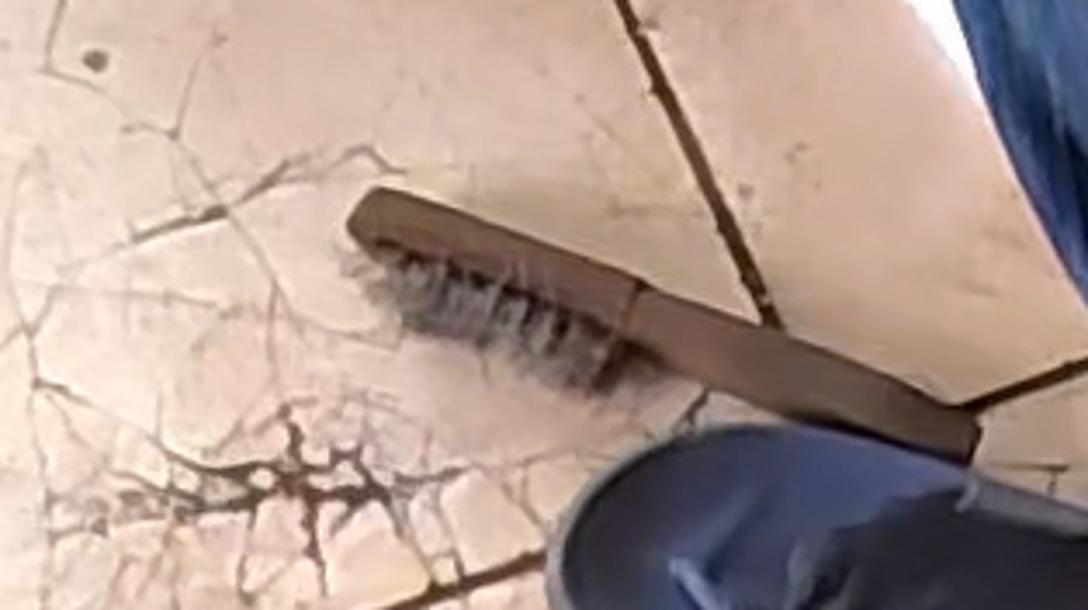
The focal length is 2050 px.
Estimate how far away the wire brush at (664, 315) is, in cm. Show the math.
Opposite edges: (352, 207), (976, 447)
True size across the view ≈ 23.7 cm
Apparent size = √((976 - 352)² + (447 - 207)²) = 669 px
Distance from the camera = focal length · true size / apparent size = 2050 · 23.7 / 669 = 72.6 cm
